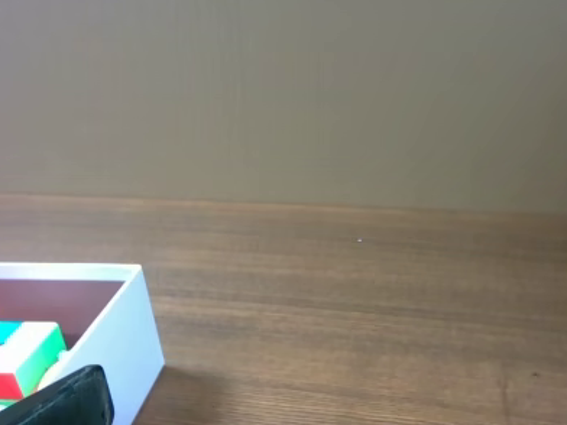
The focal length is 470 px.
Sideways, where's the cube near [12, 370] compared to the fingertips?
Approximately 0.21 m left.

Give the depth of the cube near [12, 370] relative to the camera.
That's 0.29 m.

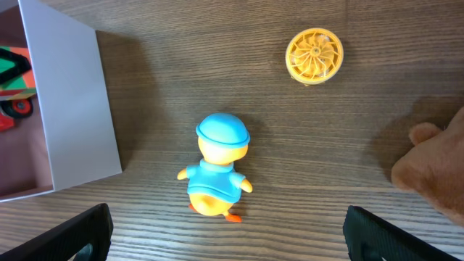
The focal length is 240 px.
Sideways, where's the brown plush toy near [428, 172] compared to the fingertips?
Approximately 0.15 m right.

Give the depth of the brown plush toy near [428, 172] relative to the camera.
That's 0.18 m.

